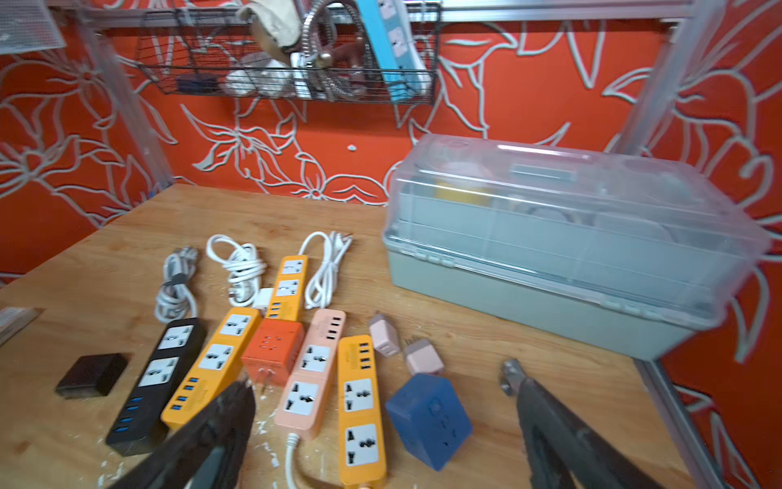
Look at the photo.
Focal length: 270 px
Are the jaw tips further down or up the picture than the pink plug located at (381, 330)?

Down.

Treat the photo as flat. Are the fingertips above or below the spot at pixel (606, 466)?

Above.

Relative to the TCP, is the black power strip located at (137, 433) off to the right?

No.

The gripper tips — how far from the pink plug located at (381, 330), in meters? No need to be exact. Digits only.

0.31

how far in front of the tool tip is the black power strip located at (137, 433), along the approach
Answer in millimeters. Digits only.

120

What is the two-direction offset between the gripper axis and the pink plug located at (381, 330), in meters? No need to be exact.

left 0.01; down 0.20

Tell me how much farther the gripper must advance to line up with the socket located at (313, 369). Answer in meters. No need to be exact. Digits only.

0.19

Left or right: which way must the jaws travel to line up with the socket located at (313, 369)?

left

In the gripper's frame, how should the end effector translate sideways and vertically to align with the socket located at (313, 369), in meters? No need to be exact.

left 0.09; down 0.22

